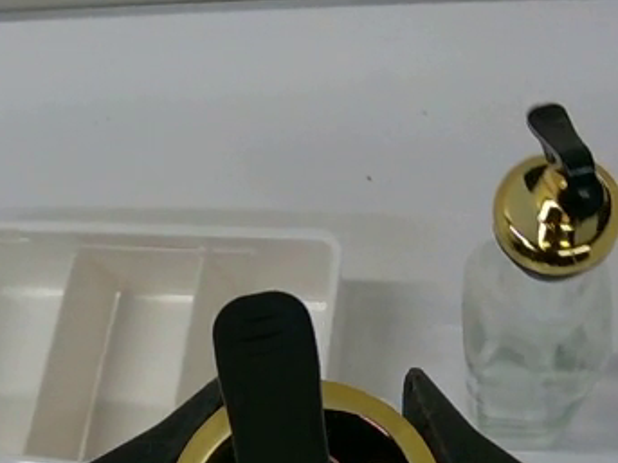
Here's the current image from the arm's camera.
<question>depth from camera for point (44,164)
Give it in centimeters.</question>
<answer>57.4 cm</answer>
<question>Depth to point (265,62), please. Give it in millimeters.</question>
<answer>573 mm</answer>
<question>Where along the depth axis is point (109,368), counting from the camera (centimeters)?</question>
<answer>48.0 cm</answer>
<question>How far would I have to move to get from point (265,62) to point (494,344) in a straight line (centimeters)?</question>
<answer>38.3 cm</answer>
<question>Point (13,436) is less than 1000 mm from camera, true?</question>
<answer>Yep</answer>
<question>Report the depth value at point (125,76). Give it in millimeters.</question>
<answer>597 mm</answer>
